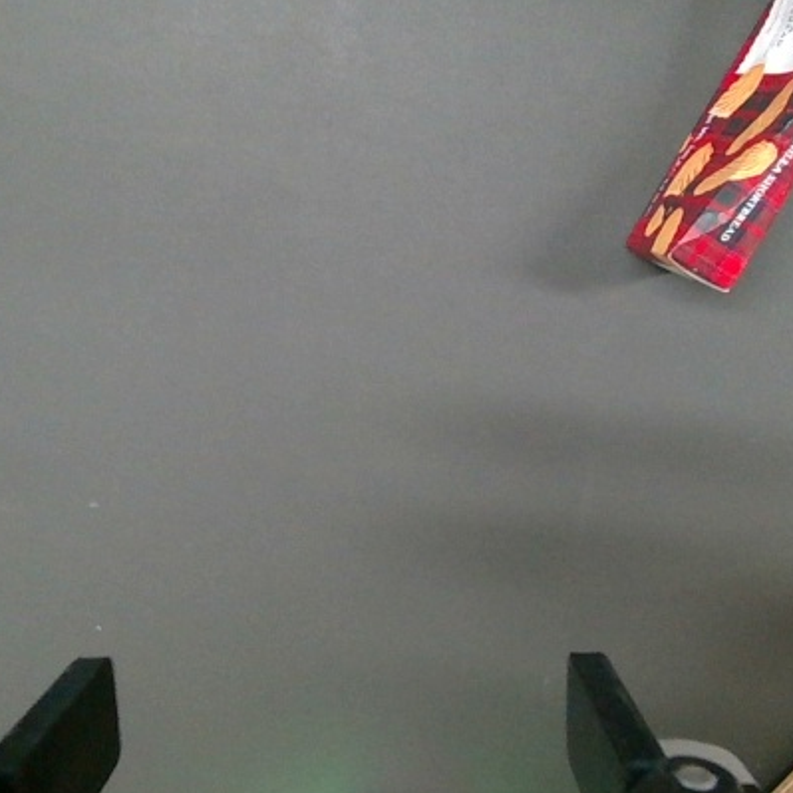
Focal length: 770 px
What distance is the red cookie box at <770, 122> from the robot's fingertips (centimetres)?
39.1 cm
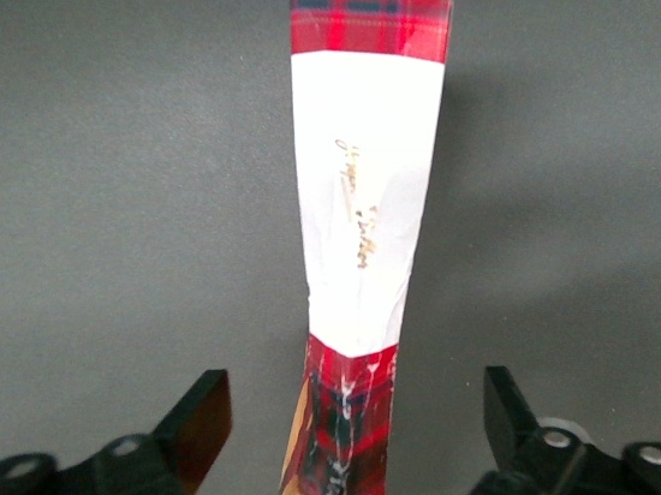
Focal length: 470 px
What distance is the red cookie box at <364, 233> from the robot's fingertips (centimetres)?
7.3 cm
